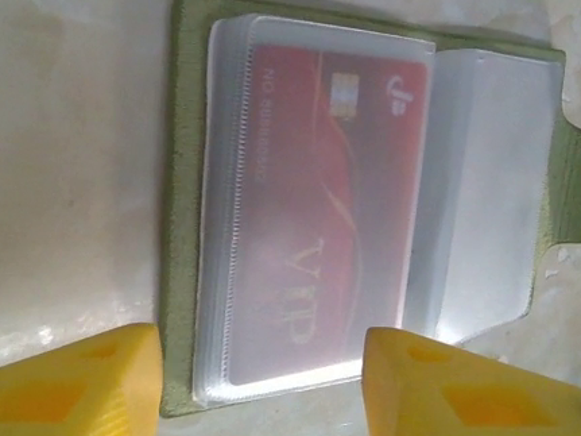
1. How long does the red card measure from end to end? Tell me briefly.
Somewhere around 84 millimetres.
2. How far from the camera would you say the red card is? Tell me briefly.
Close to 135 millimetres.
